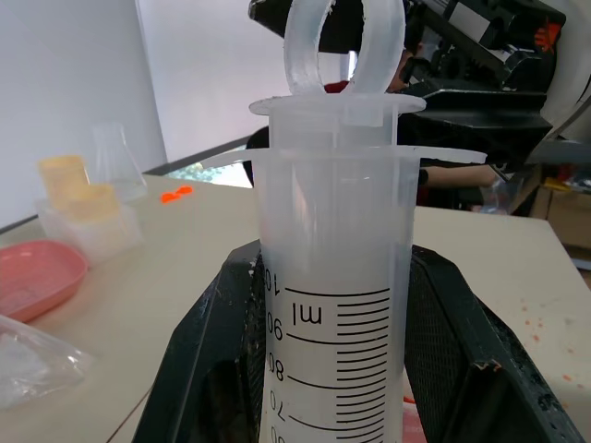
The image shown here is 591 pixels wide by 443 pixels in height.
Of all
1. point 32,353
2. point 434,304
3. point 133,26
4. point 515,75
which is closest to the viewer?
point 434,304

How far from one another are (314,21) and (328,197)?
3.6 cm

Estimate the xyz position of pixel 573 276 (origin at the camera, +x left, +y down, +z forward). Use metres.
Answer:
(-0.347, 0.066, 0.441)

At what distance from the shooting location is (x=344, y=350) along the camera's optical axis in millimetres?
78

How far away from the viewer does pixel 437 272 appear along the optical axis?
0.077 meters

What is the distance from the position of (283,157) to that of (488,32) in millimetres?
88

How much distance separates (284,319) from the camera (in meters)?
0.081

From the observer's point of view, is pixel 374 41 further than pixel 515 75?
No

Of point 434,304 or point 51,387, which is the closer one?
point 434,304

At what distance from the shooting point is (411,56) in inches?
5.53

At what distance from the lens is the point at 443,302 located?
69 millimetres

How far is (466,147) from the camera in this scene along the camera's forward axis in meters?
0.097

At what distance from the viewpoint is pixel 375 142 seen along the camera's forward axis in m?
0.075

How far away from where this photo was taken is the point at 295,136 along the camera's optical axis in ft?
0.249

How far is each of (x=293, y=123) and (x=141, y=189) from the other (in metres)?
0.646

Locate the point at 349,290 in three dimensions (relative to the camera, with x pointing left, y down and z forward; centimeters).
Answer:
(-1.1, 1.4, 7.6)

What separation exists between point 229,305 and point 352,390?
0.116 feet

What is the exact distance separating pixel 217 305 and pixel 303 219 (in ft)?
0.080

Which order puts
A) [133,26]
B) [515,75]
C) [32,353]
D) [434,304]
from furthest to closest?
1. [133,26]
2. [32,353]
3. [515,75]
4. [434,304]

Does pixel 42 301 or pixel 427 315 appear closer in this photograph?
pixel 427 315

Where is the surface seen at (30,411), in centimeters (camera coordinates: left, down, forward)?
(21.0, 14.9, 28.2)

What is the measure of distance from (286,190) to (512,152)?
0.071m

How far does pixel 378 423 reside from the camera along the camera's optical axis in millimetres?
86
